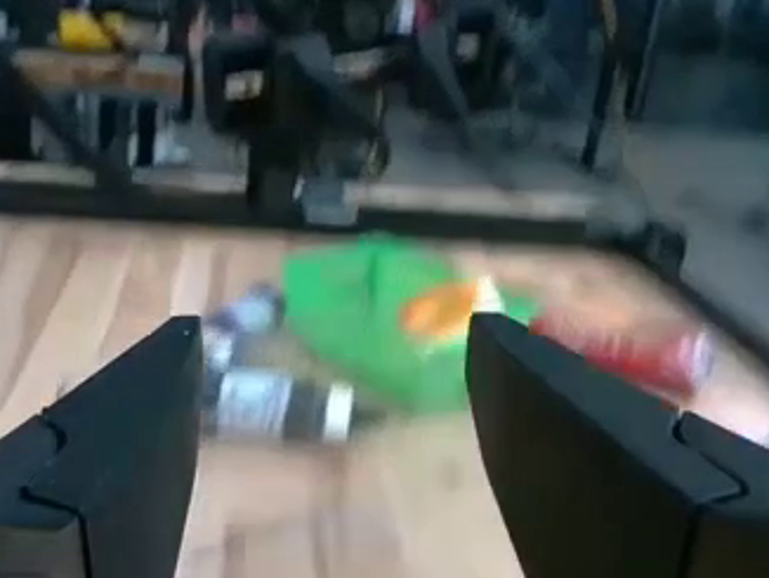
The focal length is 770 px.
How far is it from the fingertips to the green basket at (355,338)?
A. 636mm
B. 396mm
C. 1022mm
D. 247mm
B
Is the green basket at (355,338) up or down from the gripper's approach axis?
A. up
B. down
B
